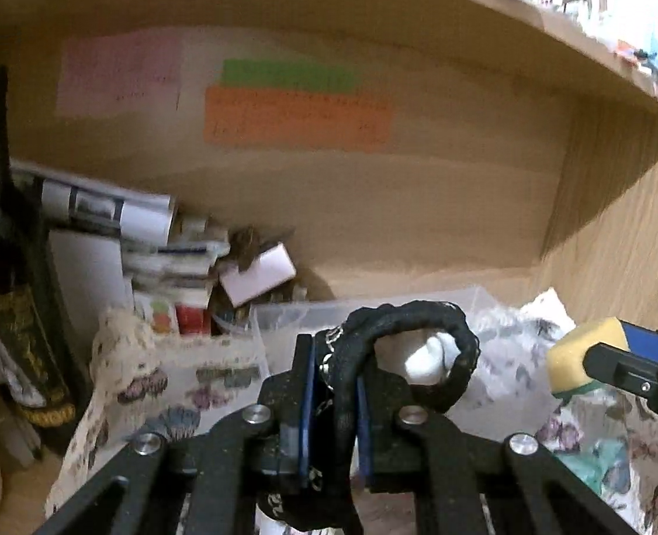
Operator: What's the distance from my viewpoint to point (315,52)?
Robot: 330 mm
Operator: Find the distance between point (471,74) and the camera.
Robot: 376 mm
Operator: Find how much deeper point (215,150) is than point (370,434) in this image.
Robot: 280 mm
